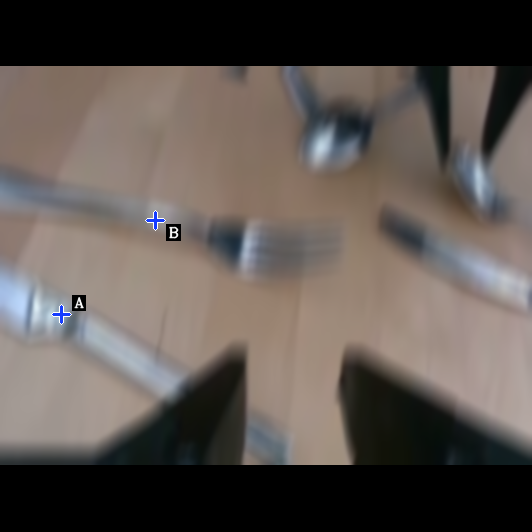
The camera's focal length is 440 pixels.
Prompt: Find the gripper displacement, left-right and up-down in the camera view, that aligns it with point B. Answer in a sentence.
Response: The lateral and vertical move bringing the gripper in line with point B is 2.2 inches to the left and 0.6 inches up.

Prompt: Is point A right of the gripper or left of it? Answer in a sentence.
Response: For alignment with point A, the direction of travel is left.

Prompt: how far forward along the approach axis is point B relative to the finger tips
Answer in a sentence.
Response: The forward distance from the fingertips along the tool axis to point B is 5.4 inches.

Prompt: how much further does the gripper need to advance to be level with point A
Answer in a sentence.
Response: The approach-axis offset between the TCP and point A is 3.4 inches.

